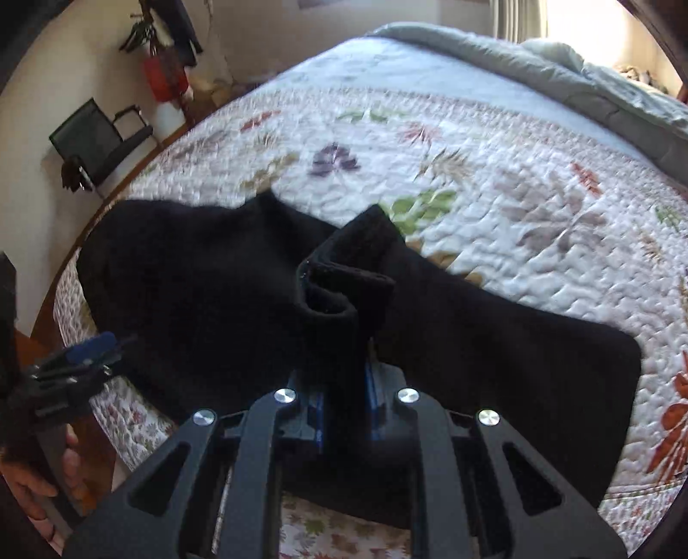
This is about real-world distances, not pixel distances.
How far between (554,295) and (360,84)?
0.664 meters

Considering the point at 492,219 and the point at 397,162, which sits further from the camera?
the point at 397,162

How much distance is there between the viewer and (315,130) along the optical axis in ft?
1.244

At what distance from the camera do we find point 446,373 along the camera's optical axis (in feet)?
0.481

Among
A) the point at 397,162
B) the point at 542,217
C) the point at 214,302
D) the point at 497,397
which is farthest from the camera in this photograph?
the point at 397,162

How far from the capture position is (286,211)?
0.761ft

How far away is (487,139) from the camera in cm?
32.9

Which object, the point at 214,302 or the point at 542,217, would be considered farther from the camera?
the point at 542,217

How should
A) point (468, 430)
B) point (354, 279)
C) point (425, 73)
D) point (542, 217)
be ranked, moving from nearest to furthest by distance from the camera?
point (468, 430) < point (354, 279) < point (542, 217) < point (425, 73)

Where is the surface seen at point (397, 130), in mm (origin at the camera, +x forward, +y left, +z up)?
(359, -80, 239)

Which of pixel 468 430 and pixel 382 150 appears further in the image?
pixel 382 150

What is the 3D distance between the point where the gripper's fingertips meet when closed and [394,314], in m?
0.051

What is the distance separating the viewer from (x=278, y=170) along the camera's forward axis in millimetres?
320

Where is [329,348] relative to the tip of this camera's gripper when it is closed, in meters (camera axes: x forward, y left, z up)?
(-0.038, 0.007, 0.013)

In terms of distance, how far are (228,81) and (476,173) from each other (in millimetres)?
2577

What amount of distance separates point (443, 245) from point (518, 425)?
0.163 meters

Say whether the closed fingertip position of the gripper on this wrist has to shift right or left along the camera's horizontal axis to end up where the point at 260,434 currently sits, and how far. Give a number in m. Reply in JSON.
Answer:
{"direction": "left", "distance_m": 0.024}

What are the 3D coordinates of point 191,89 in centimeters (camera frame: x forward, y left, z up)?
(132.1, 115.9, 145.4)

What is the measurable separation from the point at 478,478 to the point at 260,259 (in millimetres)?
200

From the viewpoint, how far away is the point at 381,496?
11.0cm

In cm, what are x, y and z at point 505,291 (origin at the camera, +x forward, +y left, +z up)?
(19.4, -13.4, -0.7)

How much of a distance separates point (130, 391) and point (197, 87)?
2.270 metres

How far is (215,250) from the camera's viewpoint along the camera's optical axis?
0.215m

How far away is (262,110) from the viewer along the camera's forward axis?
19.31 inches

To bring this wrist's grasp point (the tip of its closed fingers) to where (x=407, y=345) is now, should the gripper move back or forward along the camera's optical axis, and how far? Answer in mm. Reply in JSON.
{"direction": "forward", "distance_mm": 28}

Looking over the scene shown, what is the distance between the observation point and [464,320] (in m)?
0.164

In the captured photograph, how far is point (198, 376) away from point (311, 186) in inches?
9.12
